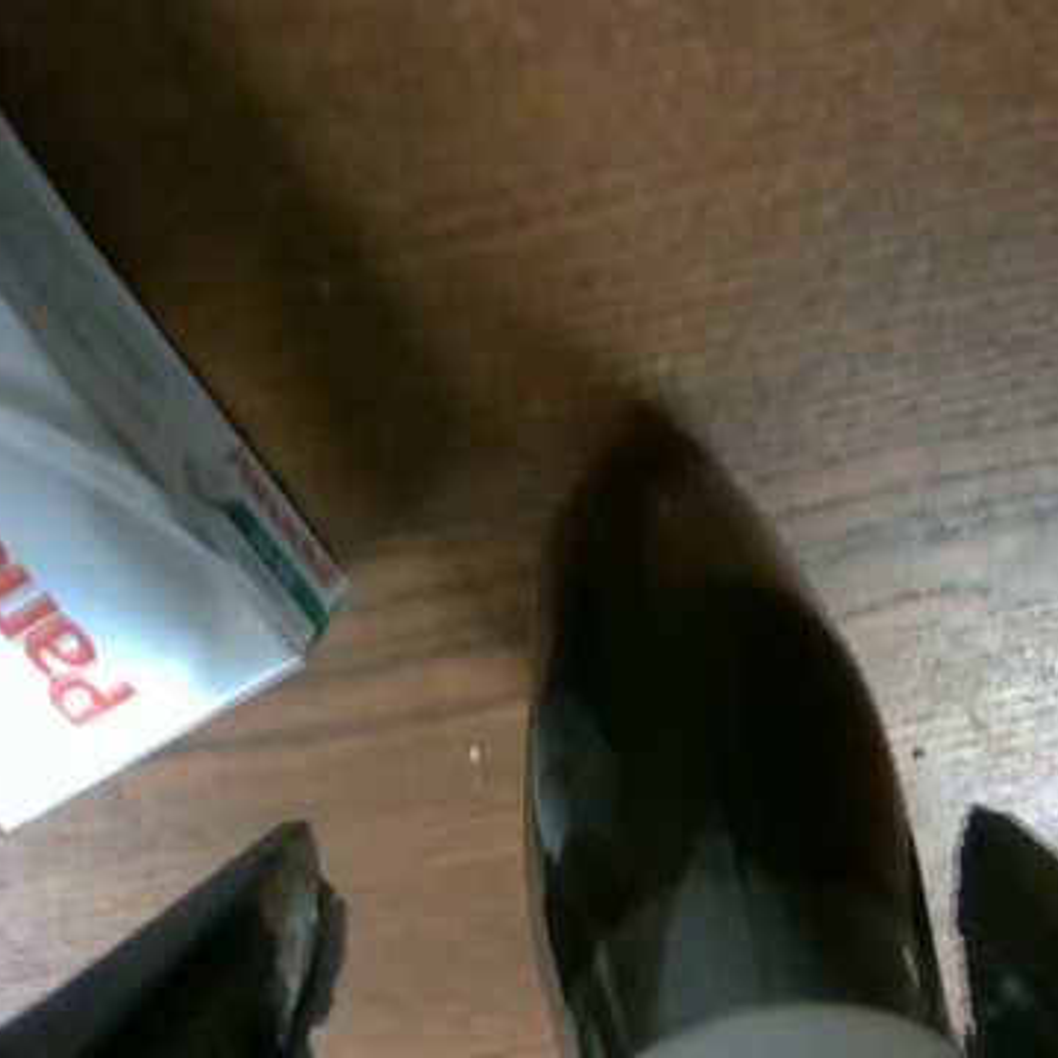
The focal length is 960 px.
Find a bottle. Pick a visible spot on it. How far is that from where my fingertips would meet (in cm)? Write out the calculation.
Where the fingertips would meet: at (601, 876), depth ~ 9.5 cm
Bottle: at (733, 927), depth ~ 5.9 cm
Ahead = object depth - fingertip depth = 5.9 - 9.5 = -3.6 cm
Right of the fingertips ~ 0.8 cm
Down from the fingertips ~ -1.0 cm
Straight-line distance = sqrt(ahead**2 + right**2 + down**2) = sqrt((-3.6)**2 + 0.8**2 + (-1.0)**2) = 3.8 cm
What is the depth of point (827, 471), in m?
0.139
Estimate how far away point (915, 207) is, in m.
0.128
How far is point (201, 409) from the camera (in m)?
0.125
